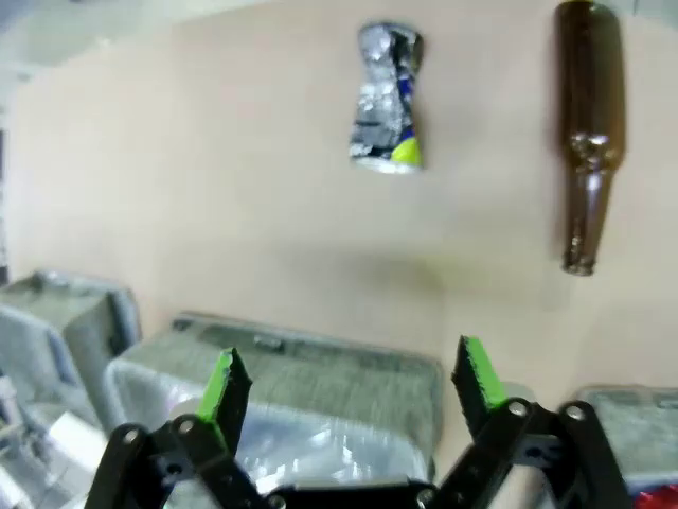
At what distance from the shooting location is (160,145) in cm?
36.2

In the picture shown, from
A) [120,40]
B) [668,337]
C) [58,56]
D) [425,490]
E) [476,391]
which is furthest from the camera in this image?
[58,56]

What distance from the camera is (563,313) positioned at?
0.27 meters

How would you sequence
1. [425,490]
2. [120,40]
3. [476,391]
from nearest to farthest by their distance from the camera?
[425,490]
[476,391]
[120,40]

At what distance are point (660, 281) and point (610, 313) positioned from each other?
5.4 cm

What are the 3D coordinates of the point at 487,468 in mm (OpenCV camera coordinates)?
(37, 52, 83)

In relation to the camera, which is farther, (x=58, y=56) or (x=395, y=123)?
(x=58, y=56)

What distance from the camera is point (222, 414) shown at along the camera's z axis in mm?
117

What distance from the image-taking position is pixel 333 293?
0.33 m

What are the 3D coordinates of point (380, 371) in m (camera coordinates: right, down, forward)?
(0.033, 0.087, 0.299)

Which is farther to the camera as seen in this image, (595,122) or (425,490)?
(595,122)

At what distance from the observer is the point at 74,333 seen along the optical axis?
33.4 cm

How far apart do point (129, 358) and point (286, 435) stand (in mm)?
171

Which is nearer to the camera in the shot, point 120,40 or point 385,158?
point 385,158

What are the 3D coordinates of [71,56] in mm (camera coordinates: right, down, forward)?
(-376, -288, 391)

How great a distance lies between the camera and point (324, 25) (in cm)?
28.7

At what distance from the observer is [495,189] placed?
273 millimetres

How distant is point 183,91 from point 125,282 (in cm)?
23.2

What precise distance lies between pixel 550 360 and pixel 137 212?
0.44m

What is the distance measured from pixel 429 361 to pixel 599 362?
0.15 metres

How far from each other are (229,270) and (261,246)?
0.146ft

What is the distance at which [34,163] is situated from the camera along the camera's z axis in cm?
45.2

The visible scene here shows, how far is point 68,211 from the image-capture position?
0.43m
